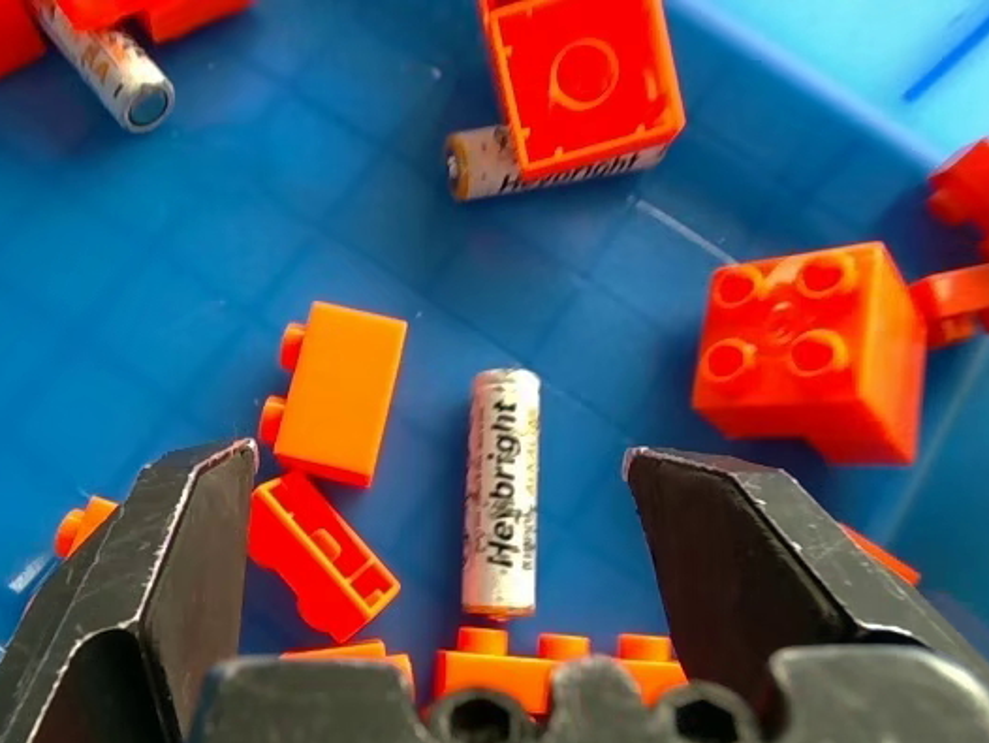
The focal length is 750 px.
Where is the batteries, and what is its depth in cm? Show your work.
Location: (504, 491)
Edge pixels: (498, 618), (506, 369)
Apparent size = √((506 - 498)² + (618 - 369)²) = 249 px
Physical size ≈ 5.2 cm
Depth = focal length × physical size / apparent size = 750 × 5.2 / 249 = 15.7 cm
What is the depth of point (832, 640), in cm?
6.2
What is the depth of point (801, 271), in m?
0.149
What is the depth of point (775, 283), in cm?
15.2
